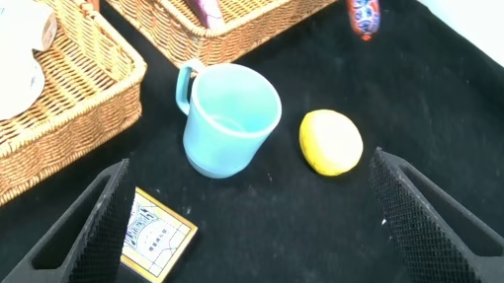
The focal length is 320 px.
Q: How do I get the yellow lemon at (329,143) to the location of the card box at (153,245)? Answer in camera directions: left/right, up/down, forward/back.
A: left by 17.4cm, down by 9.5cm, back by 7.1cm
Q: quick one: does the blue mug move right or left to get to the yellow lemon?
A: right
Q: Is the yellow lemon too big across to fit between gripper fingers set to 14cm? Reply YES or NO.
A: NO
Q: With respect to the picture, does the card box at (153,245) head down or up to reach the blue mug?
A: up
